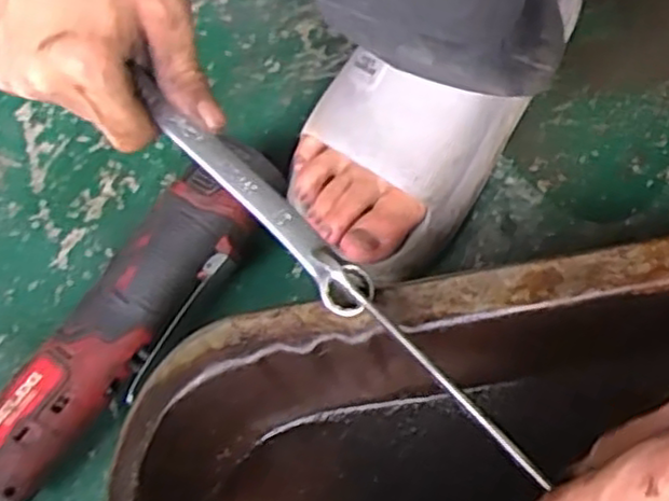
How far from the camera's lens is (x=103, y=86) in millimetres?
319

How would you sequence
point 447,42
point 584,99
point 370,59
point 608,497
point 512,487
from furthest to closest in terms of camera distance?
point 584,99 > point 370,59 > point 512,487 > point 447,42 > point 608,497

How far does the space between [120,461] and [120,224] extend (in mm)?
199

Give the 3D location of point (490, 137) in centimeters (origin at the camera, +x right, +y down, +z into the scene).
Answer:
(9.6, -7.0, 44.4)

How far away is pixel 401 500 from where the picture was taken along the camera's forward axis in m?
0.393

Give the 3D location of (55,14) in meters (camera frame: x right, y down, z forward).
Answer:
(-0.114, -0.098, 0.319)

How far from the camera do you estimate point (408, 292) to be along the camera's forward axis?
1.078 feet

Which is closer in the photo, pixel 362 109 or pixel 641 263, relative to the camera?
pixel 641 263

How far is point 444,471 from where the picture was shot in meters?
0.394

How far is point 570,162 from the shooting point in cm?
45.7

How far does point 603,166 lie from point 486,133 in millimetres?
84

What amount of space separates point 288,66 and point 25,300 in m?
0.227

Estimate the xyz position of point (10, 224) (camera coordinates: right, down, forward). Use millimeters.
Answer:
(-205, -17, 502)

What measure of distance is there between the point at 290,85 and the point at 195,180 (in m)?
0.119

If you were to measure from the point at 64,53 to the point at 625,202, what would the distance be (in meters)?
0.319

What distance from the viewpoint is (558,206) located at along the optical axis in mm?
447

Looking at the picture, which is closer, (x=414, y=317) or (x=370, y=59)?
(x=414, y=317)

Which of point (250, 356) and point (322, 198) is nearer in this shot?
point (250, 356)

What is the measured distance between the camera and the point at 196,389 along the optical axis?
13.19 inches

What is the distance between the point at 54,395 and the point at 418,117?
0.240m

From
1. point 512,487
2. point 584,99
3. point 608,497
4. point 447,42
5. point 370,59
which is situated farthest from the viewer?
point 584,99

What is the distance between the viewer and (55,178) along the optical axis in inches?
20.15

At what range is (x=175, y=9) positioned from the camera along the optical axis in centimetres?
32.7
